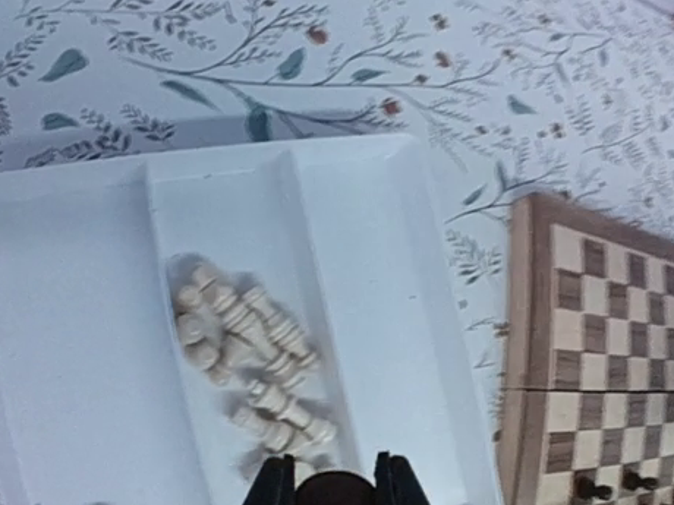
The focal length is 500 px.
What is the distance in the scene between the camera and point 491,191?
361 millimetres

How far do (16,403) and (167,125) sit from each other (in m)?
0.180

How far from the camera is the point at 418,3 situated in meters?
0.376

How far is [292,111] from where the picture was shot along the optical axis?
1.022ft

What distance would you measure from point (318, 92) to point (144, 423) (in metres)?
0.232

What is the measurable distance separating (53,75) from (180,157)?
10.8 centimetres

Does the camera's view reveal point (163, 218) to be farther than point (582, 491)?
No

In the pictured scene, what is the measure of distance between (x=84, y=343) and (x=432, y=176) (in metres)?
0.247

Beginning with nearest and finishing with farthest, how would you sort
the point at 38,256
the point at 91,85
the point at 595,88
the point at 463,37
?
the point at 38,256 < the point at 91,85 < the point at 463,37 < the point at 595,88

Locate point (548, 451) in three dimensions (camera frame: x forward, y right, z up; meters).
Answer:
(0.305, 0.145, -0.138)

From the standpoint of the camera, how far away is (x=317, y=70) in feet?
1.066

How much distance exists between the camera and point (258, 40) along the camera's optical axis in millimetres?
313

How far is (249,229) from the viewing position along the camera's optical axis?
28.3cm

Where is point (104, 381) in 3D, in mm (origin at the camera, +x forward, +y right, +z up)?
(237, -121, -69)

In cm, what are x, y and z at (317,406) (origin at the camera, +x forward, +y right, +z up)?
(26.8, -1.1, -8.5)

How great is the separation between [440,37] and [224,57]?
181 millimetres

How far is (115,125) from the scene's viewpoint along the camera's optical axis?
0.267m

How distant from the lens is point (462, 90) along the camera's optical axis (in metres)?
0.371

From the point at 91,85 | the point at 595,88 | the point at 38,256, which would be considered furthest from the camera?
the point at 595,88

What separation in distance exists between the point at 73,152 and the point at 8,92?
6.1 cm

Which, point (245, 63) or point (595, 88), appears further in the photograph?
point (595, 88)

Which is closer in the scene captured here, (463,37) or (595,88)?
(463,37)

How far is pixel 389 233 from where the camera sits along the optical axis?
1.040 feet
